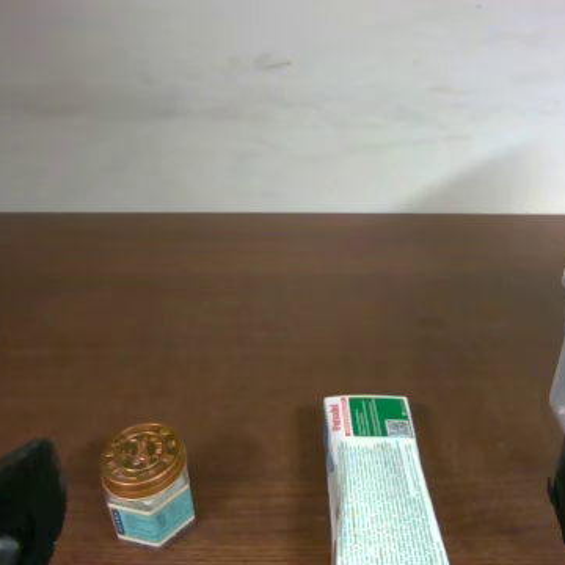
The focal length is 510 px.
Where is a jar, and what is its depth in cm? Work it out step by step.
Pixel: (143, 463)
Endpoints: (106, 491), (189, 480)
Span in pixels = √((189 − 106)² + (491 − 480)²) = 84 px
Physical span ≈ 3.8 cm
Depth = focal length × physical span / span in pixels = 510 × 3.8 / 84 = 23.1 cm
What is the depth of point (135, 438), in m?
0.252
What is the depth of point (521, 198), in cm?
62.3
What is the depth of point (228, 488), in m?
0.288
